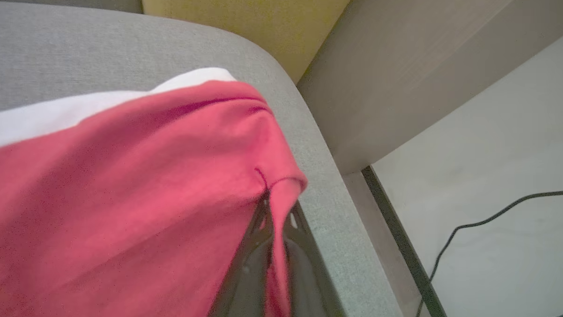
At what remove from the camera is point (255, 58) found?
272mm

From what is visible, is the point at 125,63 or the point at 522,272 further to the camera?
the point at 522,272

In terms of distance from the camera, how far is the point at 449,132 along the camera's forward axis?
56.2 centimetres

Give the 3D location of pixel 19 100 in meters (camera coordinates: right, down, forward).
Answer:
(-0.159, -0.036, 0.132)

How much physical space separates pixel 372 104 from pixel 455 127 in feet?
0.882

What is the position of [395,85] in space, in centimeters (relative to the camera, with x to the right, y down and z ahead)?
(18.6, -11.9, 39.2)

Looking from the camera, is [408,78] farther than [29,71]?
Yes

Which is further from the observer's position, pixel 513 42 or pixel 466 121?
pixel 466 121

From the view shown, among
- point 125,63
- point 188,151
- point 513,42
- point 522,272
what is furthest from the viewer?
point 522,272

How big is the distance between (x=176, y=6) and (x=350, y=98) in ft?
1.075

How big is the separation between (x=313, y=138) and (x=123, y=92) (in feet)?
0.536

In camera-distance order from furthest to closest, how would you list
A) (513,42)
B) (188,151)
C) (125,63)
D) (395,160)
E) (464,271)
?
(395,160)
(464,271)
(513,42)
(125,63)
(188,151)

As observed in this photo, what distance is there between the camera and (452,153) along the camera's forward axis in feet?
1.840

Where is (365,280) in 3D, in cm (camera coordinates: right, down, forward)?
(6.6, 9.5, 17.3)

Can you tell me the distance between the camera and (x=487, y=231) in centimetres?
50.8

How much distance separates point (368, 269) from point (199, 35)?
277mm

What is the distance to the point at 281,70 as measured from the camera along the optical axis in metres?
0.286

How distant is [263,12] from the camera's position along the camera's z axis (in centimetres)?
35.6

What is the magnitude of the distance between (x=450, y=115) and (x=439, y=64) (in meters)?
0.282

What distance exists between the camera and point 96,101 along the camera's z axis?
14.8 cm

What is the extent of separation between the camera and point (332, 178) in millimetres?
217

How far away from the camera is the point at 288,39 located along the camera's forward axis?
41.4 cm

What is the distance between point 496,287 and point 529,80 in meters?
0.430
